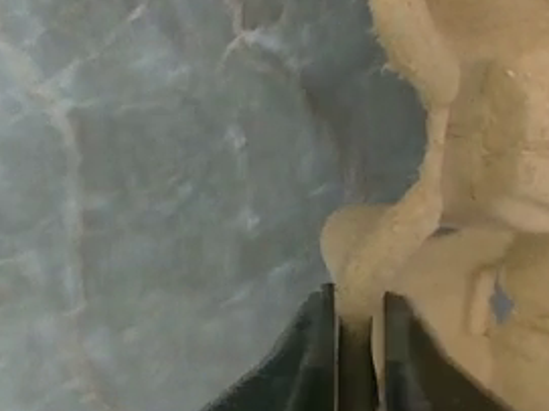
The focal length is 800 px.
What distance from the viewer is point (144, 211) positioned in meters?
0.197

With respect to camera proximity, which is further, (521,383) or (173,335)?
(173,335)

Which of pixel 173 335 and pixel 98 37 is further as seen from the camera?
pixel 173 335

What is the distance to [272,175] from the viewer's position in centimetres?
20.3

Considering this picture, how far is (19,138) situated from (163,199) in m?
0.035

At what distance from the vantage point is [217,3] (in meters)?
0.185

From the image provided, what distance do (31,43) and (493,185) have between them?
10.4 centimetres

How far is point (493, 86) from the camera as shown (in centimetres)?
13.3

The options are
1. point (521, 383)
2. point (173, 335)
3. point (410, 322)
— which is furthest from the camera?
point (173, 335)

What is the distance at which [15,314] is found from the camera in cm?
19.8

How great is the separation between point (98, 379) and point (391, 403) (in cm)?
12.0

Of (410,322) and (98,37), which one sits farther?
(98,37)

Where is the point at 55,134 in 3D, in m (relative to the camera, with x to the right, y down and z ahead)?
(-0.049, -0.016, 0.186)

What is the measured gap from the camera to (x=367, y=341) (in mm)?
133

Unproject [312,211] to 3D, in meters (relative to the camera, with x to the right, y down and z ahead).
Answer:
(0.011, 0.002, 0.209)

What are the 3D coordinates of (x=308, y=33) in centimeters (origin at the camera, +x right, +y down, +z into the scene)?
(0.9, -4.2, 19.2)

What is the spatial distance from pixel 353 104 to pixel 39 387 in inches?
4.19

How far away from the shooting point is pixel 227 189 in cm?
20.1

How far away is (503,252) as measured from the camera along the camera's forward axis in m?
0.183

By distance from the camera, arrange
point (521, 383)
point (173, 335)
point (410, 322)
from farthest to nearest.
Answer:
point (173, 335)
point (521, 383)
point (410, 322)

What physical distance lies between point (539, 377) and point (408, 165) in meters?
0.067

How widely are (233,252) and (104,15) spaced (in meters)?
0.066

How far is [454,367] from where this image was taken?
0.342 ft
